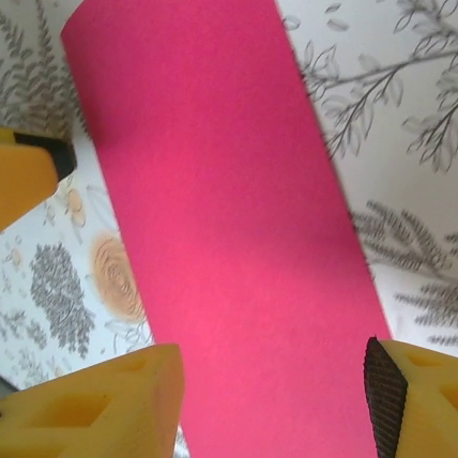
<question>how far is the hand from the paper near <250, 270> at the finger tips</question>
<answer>1.9 inches</answer>
